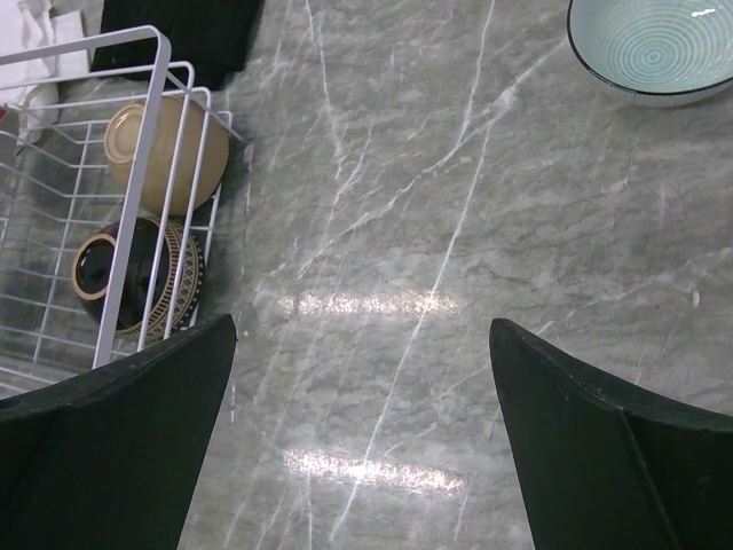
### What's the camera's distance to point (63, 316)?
About 48.2 cm.

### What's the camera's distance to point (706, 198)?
About 27.6 cm.

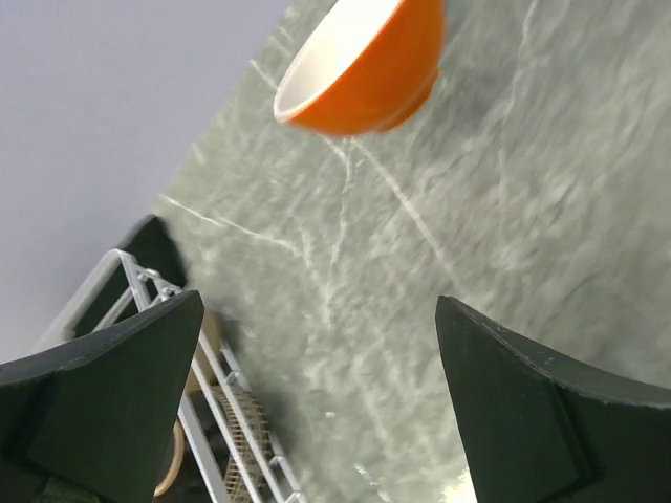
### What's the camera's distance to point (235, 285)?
About 44.2 cm.

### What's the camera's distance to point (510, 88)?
About 33.5 cm.

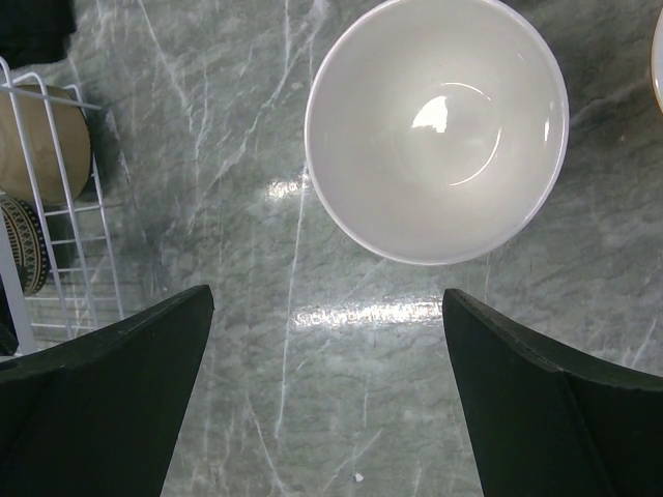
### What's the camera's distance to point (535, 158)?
About 17.2 cm.

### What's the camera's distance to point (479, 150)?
About 21.7 cm.

